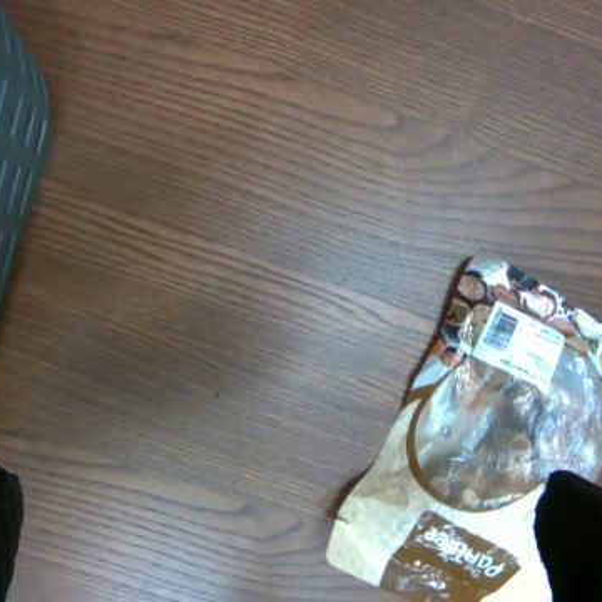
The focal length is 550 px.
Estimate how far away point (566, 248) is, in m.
0.376
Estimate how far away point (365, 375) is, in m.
0.374
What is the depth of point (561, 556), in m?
0.089
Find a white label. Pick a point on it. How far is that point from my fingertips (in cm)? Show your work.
Where the fingertips would meet: pixel (269, 495), depth: about 9.5 cm
White label: pixel (519, 345), depth: about 34.7 cm
Ahead = object depth - fingertip depth = 34.7 - 9.5 = 25.2 cm
Right of the fingertips: about 15.7 cm
Down from the fingertips: about -0.6 cm
Distance = sqrt(ahead^2 + right^2 + down^2) = sqrt(25.2^2 + 15.7^2 + (-0.6)^2) = 29.7 cm
